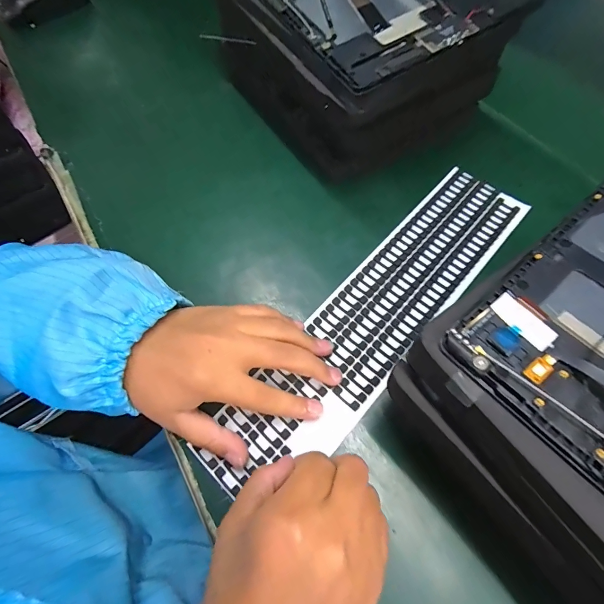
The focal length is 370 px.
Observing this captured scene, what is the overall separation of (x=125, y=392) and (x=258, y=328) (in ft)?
0.275

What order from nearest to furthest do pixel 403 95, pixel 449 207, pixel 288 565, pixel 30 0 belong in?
pixel 288 565 → pixel 403 95 → pixel 449 207 → pixel 30 0

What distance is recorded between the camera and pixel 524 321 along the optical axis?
5.55 inches

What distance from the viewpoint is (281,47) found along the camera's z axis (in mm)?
284

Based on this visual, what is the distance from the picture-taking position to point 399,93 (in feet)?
0.821

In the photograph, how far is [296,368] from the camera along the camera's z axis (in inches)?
8.69

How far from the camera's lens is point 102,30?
48.0 centimetres

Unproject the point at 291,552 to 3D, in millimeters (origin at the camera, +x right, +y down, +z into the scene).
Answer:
(-4, 97, 145)

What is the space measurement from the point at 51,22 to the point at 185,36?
186 mm

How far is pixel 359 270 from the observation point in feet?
0.932

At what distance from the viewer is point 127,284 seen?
22.8 centimetres

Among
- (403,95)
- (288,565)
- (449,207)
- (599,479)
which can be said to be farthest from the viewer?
(449,207)

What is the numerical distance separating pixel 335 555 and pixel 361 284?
0.578ft

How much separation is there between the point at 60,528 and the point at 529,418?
0.776ft

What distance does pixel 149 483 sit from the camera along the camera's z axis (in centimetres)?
29.3

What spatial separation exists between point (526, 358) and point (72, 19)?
647 mm

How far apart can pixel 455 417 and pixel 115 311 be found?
0.186 m

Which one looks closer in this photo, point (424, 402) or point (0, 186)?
point (424, 402)

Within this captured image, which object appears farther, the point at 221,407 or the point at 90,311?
the point at 221,407

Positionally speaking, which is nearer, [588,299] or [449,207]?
[588,299]

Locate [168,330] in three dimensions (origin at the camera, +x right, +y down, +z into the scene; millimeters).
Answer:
(-81, 18, 224)

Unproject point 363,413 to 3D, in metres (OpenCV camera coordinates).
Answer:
(0.038, 0.070, 0.235)

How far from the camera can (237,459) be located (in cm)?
21.5
